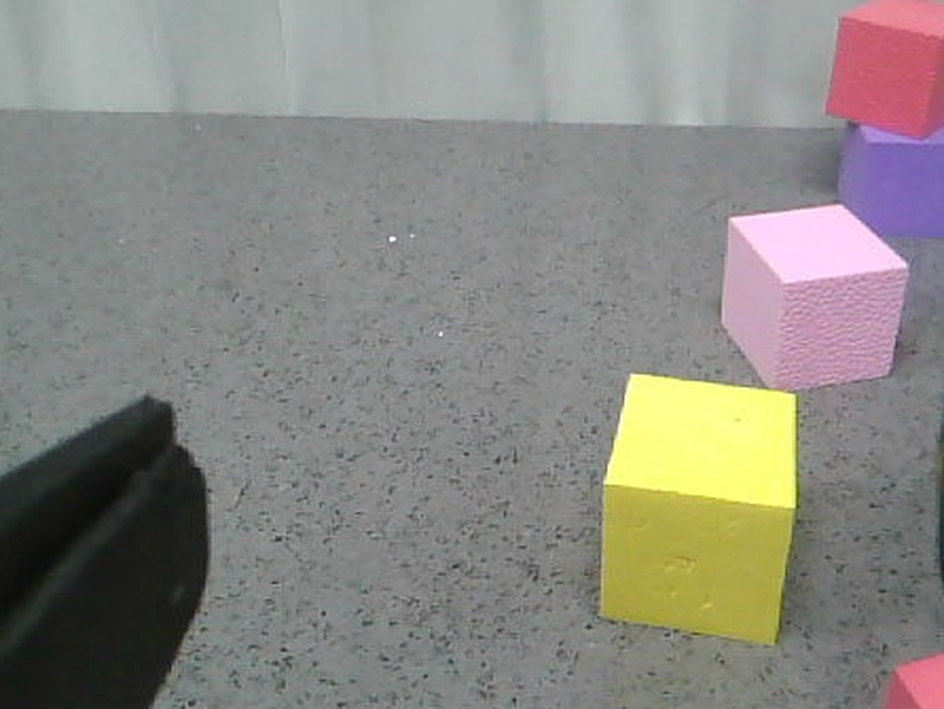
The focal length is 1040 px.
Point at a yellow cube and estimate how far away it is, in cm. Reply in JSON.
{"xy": [697, 496], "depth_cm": 32.4}
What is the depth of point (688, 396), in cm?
36.7
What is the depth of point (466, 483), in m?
0.42
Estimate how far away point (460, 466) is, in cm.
42.5
